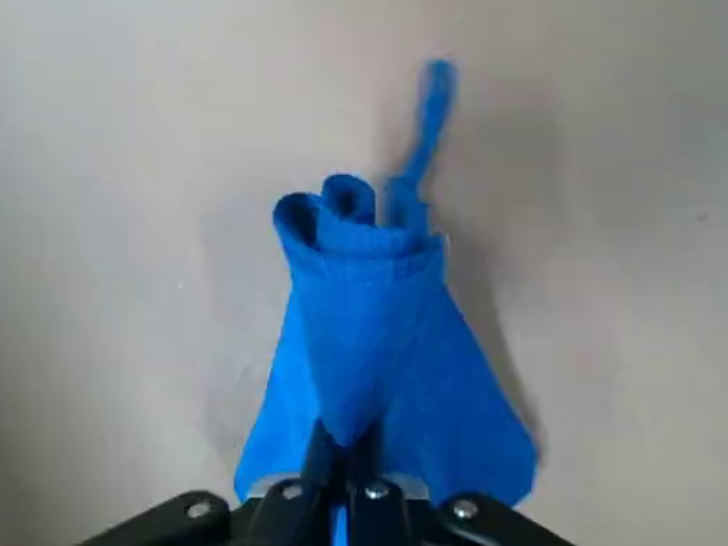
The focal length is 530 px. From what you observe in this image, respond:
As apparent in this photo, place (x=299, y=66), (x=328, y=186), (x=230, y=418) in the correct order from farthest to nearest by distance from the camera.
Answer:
1. (x=230, y=418)
2. (x=299, y=66)
3. (x=328, y=186)

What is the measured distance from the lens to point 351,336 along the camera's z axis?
6.25 inches

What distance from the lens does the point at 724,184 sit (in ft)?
0.625

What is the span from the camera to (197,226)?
24.2 cm

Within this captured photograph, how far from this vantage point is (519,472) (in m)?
0.215

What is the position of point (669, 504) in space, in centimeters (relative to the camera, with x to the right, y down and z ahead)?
(12.5, 9.4, 21.5)

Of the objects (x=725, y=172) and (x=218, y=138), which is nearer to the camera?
(x=725, y=172)

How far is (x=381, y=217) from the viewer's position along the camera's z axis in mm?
214

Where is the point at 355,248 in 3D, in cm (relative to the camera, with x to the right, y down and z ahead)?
(-0.2, -0.7, 15.1)

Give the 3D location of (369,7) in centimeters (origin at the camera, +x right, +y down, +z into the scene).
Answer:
(0.2, -10.6, 20.9)

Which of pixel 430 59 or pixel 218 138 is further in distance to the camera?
pixel 218 138

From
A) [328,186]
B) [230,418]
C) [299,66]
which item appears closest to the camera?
[328,186]

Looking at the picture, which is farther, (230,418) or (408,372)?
(230,418)

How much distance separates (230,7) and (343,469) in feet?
0.627

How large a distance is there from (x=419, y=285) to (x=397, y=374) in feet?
0.095

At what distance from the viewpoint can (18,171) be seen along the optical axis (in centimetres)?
26.0

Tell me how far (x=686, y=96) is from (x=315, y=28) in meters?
0.144

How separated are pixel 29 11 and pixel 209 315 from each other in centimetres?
16.2

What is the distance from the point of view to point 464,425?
0.664ft

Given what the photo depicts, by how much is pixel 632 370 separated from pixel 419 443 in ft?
0.312

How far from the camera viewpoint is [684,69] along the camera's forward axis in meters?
0.187

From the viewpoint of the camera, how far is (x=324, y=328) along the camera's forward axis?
0.160 meters

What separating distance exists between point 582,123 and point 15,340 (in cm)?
28.8
